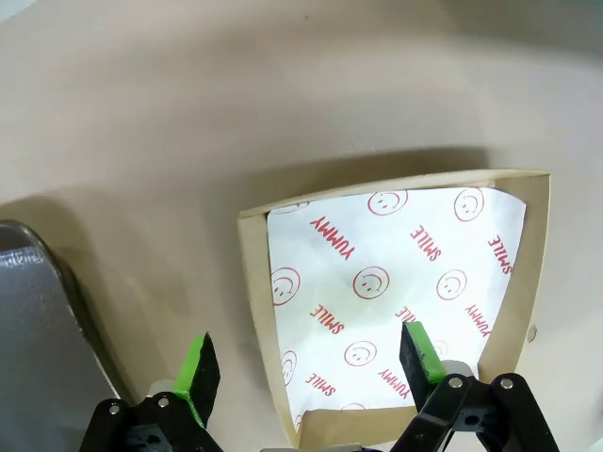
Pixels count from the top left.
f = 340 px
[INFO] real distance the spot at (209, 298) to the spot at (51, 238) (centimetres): 9
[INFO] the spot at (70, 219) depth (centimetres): 14
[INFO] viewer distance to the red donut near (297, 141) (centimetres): Not in view
